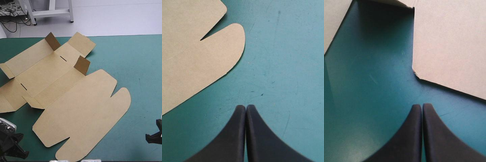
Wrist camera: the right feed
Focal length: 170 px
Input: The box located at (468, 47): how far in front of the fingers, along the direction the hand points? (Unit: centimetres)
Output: 12.5 centimetres
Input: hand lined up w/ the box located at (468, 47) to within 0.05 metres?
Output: no
